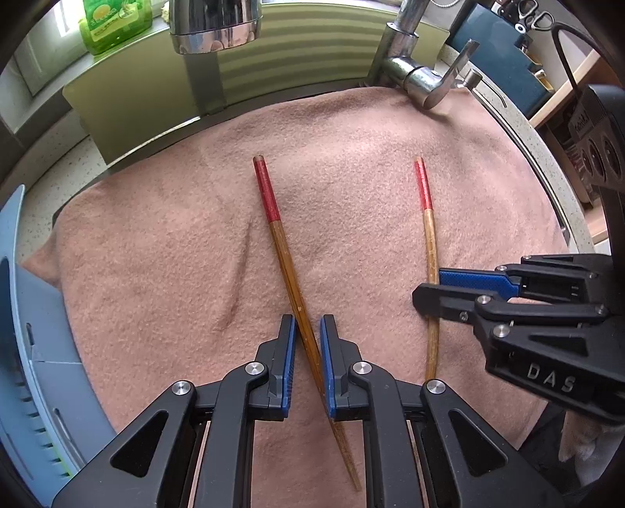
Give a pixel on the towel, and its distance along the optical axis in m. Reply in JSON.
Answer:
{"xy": [156, 242], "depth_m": 0.127}

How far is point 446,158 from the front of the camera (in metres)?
0.176

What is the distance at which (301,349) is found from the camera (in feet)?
0.390

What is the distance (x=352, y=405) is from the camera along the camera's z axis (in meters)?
0.066

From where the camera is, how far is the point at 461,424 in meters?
0.049

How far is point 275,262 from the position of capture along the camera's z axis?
131 mm

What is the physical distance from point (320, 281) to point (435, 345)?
8.3 cm

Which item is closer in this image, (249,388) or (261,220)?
(249,388)

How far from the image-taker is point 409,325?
0.131m

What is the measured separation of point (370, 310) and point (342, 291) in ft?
0.064

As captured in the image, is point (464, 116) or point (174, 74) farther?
point (464, 116)

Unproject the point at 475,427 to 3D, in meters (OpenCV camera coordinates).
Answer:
(0.049, 0.049, 0.044)

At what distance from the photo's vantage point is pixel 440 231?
0.500ft

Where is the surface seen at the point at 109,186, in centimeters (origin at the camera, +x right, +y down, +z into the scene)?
(-15.7, -5.8, 13.5)

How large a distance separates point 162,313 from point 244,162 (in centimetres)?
10.9

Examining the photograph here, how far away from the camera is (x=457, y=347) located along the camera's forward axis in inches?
5.14

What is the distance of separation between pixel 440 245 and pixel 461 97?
26.7cm

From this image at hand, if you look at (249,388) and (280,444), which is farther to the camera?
(280,444)
